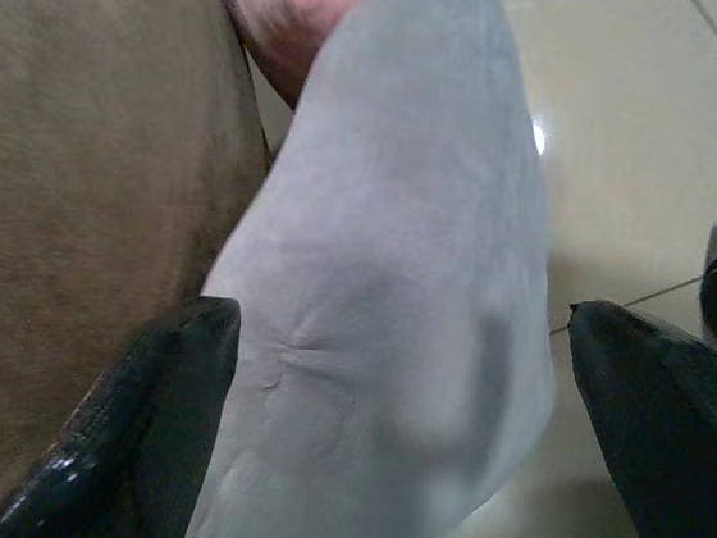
How far into the scene is the spot at pixel column 407, row 506, counting from the camera?
[a] 278 mm
[b] 528 mm
[c] 146 mm
[c]

which one closer to camera, the spot at pixel column 565, row 112 or the spot at pixel column 104, row 103?
[a] the spot at pixel column 104, row 103
[b] the spot at pixel column 565, row 112
[a]

Compare the spot at pixel column 131, row 369 with the spot at pixel column 37, row 310: which one is closer to the camera?
[a] the spot at pixel column 37, row 310
[b] the spot at pixel column 131, row 369
[b]

Please compare the spot at pixel column 322, row 379 and the spot at pixel column 150, row 69 and say which is nearer to the camera.
[a] the spot at pixel column 150, row 69
[b] the spot at pixel column 322, row 379
[b]

Distance, the spot at pixel column 565, row 112 to the spot at pixel column 131, row 369?
[a] 423 mm
[b] 637 mm
[b]

